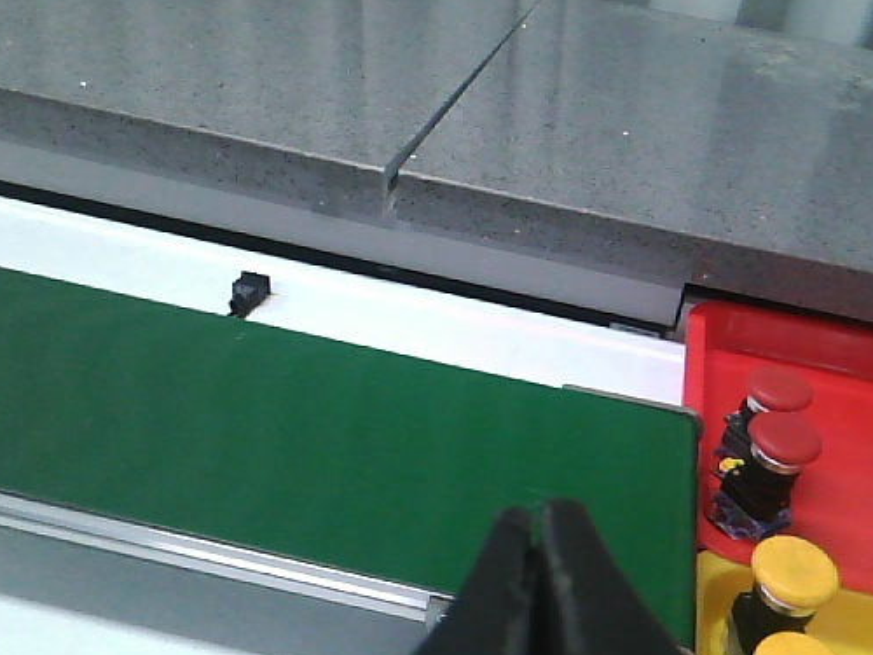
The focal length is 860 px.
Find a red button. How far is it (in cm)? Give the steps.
Location: (786, 437)
Endpoints: (751, 439), (819, 439)
Span in the image = 819 - 751 = 68 px
Actual span ≈ 3.5 cm
Depth = focal length * actual span / span in the image = 860 * 3.5 / 68 = 44.3 cm
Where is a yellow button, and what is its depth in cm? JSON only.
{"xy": [793, 568], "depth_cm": 37.6}
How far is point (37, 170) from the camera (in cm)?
67.8
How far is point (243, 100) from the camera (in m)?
0.672
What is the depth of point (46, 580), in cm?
41.5
